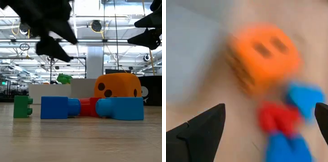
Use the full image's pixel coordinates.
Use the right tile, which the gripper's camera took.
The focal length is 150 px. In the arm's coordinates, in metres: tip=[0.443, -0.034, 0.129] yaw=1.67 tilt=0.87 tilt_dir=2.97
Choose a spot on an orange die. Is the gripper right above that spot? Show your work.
Orange die: at (263, 51)
Going straight down, the gripper lands at: (236, 132)
Error right in the image ≈ 0.014 m
Error up in the image ≈ 0.092 m
Image right, in the arm's axes = (cos(yaw), sin(yaw)) = (cos(1.67), sin(1.67)) = (-0.099, 0.995)
Image up, in the arm's axes = (-sin(yaw), cos(yaw)) = (-0.995, -0.099)
Move = error right × image right + error up × image up = 0.014 × (-0.099, 0.995) + 0.092 × (-0.995, -0.099) = (-0.093, 0.005) m
Goal = tip + move = (0.443, -0.034) + (-0.093, 0.005) = (0.350, -0.029) m
Length of the move = √((-0.093)² + 0.005²) = 0.093 m
Lined up (within 0.02 m)? 0.093 ≥ 0.02, so no
